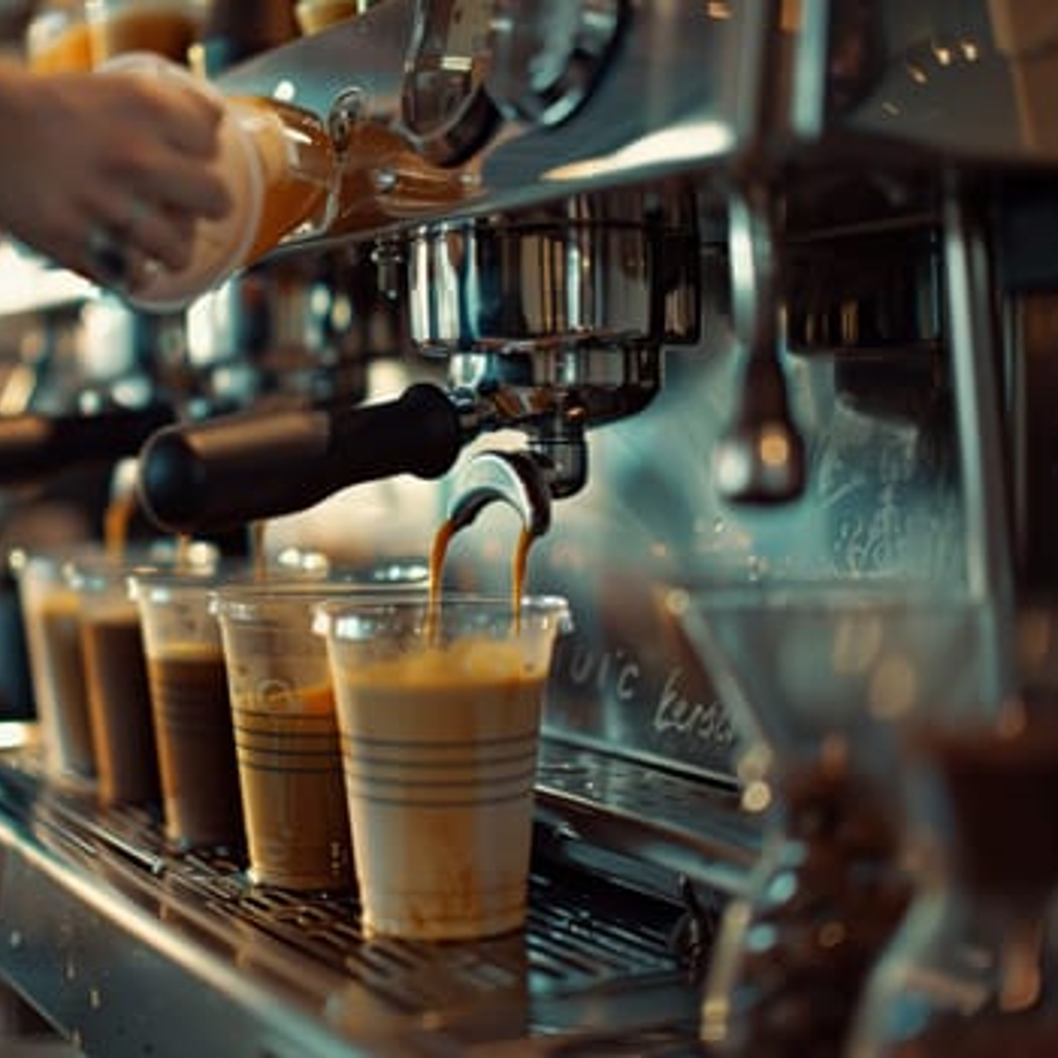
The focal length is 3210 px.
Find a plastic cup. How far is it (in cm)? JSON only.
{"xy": [439, 757], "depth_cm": 121.0}
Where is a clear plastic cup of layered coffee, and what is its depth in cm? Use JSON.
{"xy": [255, 179], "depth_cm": 123.7}
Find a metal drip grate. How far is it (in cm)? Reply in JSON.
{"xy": [391, 965], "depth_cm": 119.1}
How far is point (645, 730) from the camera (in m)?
1.357
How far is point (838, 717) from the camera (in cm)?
99.3
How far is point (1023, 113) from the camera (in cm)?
109.8
